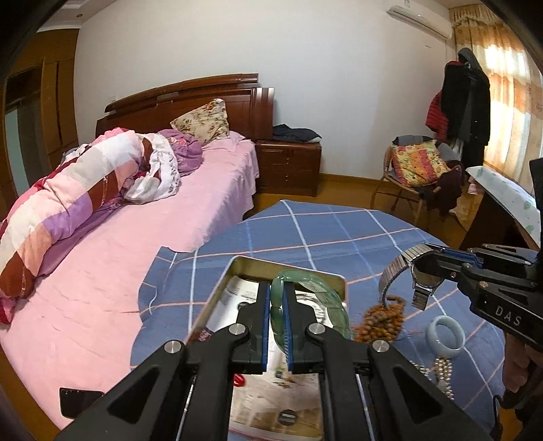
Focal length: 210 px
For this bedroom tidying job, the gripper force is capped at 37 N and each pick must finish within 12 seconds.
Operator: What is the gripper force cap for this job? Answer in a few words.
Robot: 37 N
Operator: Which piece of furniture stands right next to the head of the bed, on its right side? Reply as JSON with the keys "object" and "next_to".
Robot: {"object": "dark wood nightstand", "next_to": "bed"}
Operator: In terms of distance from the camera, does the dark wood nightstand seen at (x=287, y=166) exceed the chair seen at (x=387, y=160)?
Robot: Yes
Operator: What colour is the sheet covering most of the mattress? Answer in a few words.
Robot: Pink
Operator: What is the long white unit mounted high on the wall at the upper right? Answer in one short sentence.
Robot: It is an air conditioner.
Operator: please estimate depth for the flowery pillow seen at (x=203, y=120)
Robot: 139.7 cm
